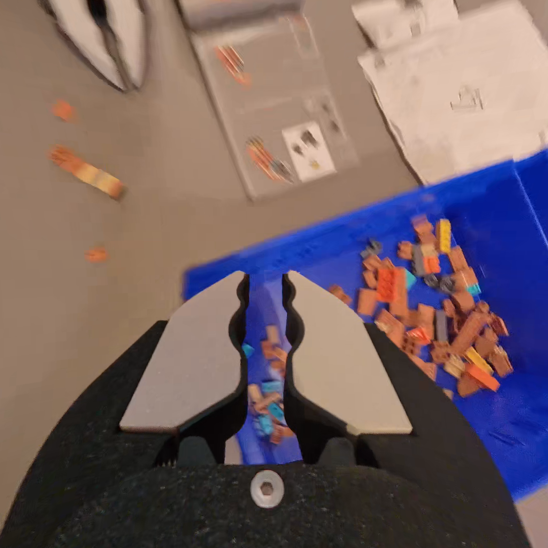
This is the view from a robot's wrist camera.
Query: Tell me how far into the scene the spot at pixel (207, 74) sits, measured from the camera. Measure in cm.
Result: 29.6 centimeters
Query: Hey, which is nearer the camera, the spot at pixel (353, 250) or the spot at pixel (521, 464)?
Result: the spot at pixel (521, 464)
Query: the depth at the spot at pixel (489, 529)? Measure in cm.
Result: 4.6 centimeters
